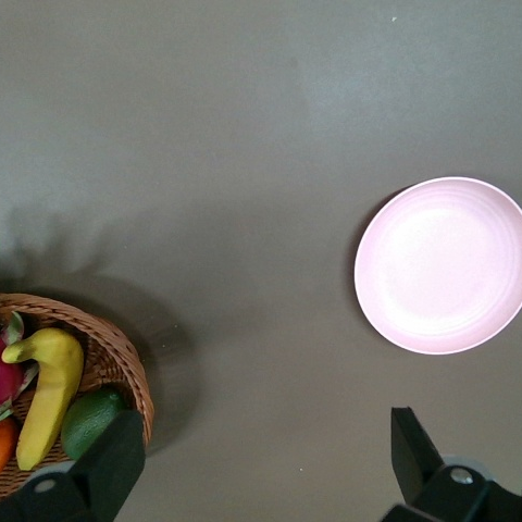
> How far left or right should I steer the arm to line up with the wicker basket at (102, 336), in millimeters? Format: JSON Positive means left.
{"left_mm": 175}
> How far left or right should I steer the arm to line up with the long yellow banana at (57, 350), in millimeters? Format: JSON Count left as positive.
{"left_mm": 218}
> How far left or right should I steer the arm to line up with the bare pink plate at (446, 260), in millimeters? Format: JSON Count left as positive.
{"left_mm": -181}
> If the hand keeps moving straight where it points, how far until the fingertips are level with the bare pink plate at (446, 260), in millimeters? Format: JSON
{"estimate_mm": 305}
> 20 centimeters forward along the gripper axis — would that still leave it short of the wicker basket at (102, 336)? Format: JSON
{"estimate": true}
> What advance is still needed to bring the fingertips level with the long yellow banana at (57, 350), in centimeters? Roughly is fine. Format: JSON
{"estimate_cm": 24}
